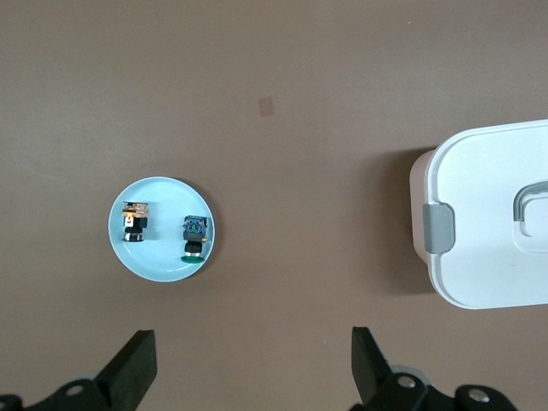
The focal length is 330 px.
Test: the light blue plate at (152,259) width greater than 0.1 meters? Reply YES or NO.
YES

